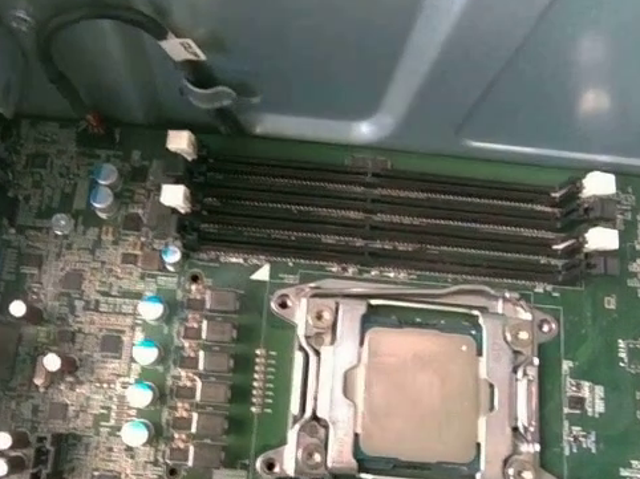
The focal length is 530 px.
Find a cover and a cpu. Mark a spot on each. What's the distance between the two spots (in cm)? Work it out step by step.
Cover: pixel (339, 385), depth ≈ 17.4 cm
Cpu: pixel (420, 397), depth ≈ 17.3 cm
Gap in the image plane ≈ 2.7 cm
Depth gap = 17.4 - 17.3 = 0.1 cm
Straight-line distance = √(gap in the image plane² + depth gap²) = √(2.7² + 0.1²) = 2.7 cm
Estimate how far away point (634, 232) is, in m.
0.197
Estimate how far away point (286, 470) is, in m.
0.173
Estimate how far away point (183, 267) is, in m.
0.187
